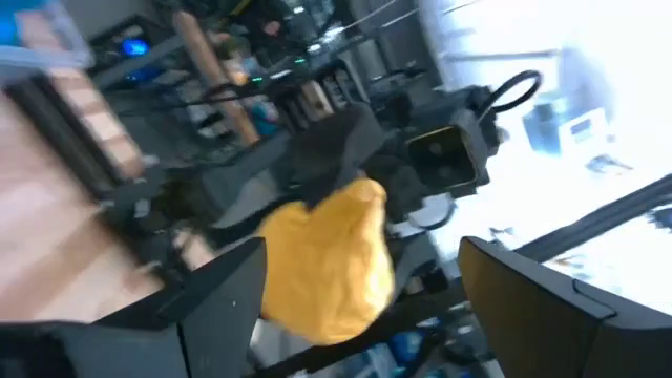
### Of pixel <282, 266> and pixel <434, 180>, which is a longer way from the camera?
pixel <434, 180>

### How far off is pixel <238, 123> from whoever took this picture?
1662 millimeters

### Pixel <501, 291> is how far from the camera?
84 millimeters

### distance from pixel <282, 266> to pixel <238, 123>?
1616 millimeters

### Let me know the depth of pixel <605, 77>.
2515 millimeters

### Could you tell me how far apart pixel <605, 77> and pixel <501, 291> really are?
3244 millimeters

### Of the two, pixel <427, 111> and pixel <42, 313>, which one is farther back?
pixel <42, 313>

